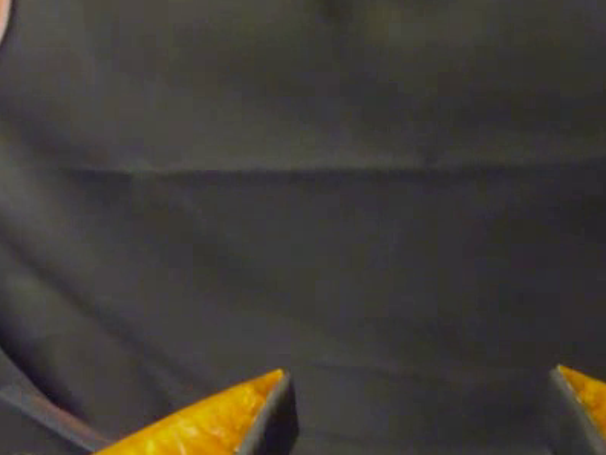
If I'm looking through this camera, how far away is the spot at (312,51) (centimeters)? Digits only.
36.8
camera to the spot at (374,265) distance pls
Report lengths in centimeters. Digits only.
48.6
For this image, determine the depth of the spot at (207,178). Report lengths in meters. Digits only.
0.493
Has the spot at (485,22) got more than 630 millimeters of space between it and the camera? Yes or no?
no
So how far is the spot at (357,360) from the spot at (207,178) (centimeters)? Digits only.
30.1
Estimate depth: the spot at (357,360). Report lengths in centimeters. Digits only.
58.1
